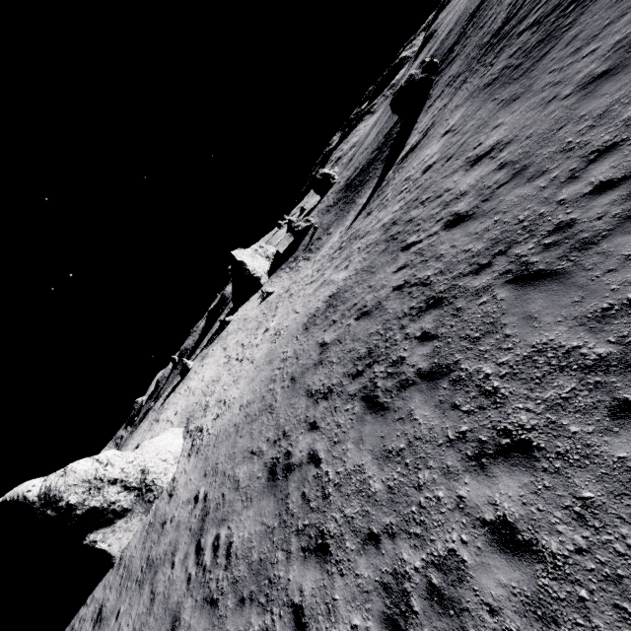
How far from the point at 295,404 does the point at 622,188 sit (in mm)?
9743

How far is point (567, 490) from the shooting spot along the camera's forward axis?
11.6ft

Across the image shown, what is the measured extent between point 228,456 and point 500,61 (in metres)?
22.4

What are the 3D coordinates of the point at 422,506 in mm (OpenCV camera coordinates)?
(1656, 2953, 4883)

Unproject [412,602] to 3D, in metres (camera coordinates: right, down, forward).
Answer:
(1.29, 3.81, 4.19)

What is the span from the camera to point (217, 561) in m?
8.83

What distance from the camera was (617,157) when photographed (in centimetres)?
560

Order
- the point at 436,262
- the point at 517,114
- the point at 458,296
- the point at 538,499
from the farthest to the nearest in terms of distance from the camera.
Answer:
the point at 517,114
the point at 436,262
the point at 458,296
the point at 538,499

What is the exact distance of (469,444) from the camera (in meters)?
4.82

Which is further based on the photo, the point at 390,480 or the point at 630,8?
the point at 630,8

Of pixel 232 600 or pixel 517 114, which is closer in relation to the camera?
pixel 232 600

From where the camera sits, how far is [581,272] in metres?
4.92

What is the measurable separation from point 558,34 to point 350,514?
16.3 m

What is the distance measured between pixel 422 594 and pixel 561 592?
173 centimetres

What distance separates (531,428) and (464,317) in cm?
275

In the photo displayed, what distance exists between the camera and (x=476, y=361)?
5.62 meters

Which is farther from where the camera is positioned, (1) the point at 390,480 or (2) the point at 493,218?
(2) the point at 493,218

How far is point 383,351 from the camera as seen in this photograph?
27.8 feet

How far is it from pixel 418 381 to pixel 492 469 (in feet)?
7.86

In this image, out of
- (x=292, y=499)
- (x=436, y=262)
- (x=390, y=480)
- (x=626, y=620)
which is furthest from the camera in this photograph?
(x=436, y=262)

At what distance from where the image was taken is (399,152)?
31.8 meters

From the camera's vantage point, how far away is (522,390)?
4617mm

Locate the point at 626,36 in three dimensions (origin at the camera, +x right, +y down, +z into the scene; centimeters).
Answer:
(725, -649, 736)
